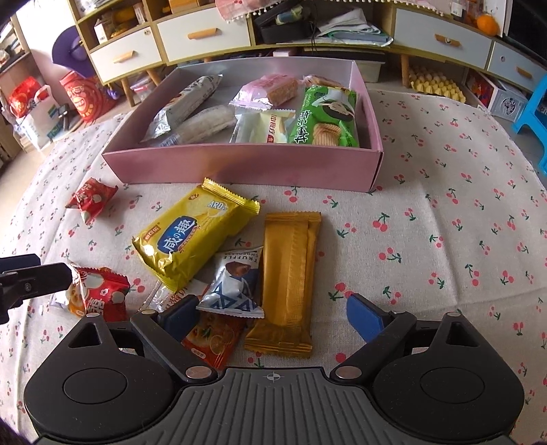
Looking through the camera, the pink box located at (246,164) is about 0.19 meters away.
Of the point at (84,234) and the gold bar packet located at (289,281), the one in front from the camera's view is the gold bar packet located at (289,281).
For the yellow cracker packet located at (191,236) versus the point at (70,217), closer to the camera is the yellow cracker packet located at (191,236).
Along the camera's viewing axis, the silver truffle packet located at (236,288) is 0.15 meters out.
Along the camera's viewing axis, the point at (370,129) is 0.20 meters out.
In the comparison between the point at (186,80) and the point at (318,102), the closer to the camera is the point at (318,102).
The image puts the point at (319,174) at a depth of 0.19 meters.
The yellow cracker packet located at (191,236) and the point at (186,80) are 0.27 meters apart.
